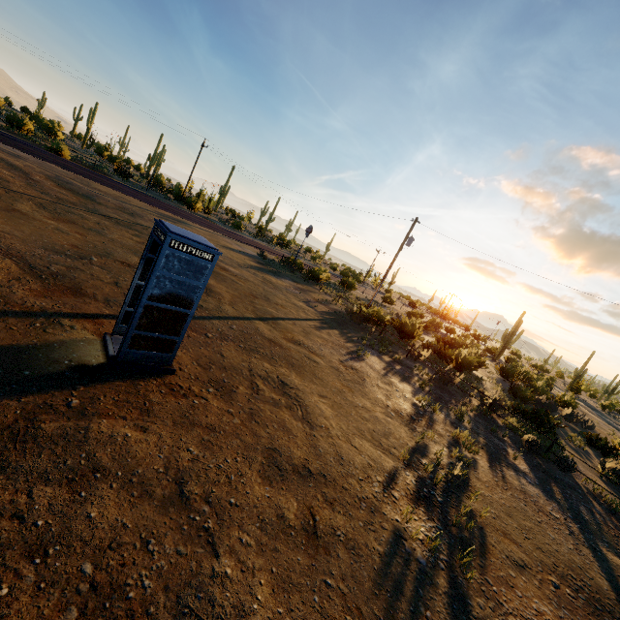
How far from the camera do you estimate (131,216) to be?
18.7 m

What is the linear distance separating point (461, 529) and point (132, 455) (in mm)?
6195

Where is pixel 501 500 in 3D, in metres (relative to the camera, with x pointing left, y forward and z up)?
(-4.94, 8.01, -4.92)

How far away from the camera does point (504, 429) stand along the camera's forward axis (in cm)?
1448

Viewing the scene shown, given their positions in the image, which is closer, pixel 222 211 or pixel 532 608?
pixel 532 608

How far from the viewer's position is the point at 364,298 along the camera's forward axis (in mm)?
39844

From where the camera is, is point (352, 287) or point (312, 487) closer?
point (312, 487)

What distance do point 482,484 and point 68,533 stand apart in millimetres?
9166

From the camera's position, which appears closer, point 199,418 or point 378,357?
point 199,418

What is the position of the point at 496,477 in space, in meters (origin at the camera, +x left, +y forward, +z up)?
(-5.54, 9.21, -4.97)

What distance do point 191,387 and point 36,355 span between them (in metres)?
2.53

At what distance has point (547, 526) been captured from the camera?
7.87 metres

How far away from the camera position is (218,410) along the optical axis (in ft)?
19.6

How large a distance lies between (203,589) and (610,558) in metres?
10.5

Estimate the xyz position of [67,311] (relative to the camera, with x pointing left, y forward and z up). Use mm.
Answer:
(5204, 6648, -31)

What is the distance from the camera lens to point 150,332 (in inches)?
227

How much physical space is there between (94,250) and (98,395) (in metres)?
8.12

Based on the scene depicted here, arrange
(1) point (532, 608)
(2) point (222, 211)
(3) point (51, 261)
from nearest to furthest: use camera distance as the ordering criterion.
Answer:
(1) point (532, 608)
(3) point (51, 261)
(2) point (222, 211)

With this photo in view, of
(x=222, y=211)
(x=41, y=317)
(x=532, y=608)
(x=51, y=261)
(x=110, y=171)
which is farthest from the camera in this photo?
(x=222, y=211)

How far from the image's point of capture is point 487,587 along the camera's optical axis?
5.04 meters

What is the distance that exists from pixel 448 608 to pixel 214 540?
3.44 metres

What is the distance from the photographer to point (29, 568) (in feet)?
8.93

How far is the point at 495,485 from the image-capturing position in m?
8.66
